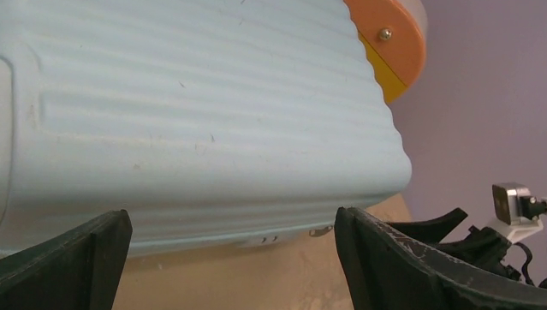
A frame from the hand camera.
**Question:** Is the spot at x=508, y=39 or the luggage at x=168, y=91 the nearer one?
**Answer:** The luggage at x=168, y=91

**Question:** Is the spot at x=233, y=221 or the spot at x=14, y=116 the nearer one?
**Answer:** The spot at x=14, y=116

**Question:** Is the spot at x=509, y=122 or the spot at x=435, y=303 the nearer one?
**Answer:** The spot at x=435, y=303

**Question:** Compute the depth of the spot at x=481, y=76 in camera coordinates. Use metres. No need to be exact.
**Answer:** About 0.78 meters

